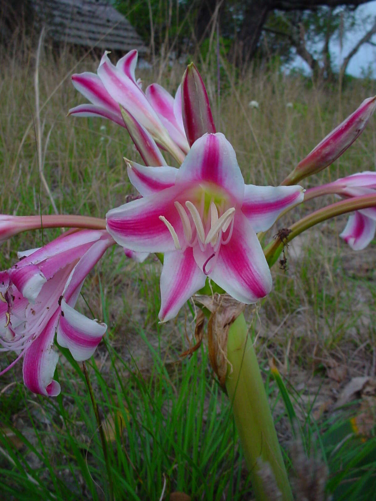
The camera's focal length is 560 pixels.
Question: distance camera the stamen at pixel (x=196, y=220)
Use mm. Digits only.
Answer: 302

Question: Across, is the flower petal at pixel (x=240, y=264) bigger than 23 millimetres?
Answer: Yes

Question: Not the length, the width: how wide is the white petal with pink stripe at pixel (x=79, y=333) in mm? Digits only.
Answer: 24

Question: Does the dried brown bract surpass 40 millimetres in width?
Answer: No

Question: For my lab report, what is the width of the stamen at pixel (x=196, y=220) in mm? Digits only.
Answer: 4

Question: What is the direct line distance between the dried brown bract at pixel (x=219, y=328) and the white petal with pink stripe at pixel (x=79, y=333) in mm? Digits only.
Answer: 84

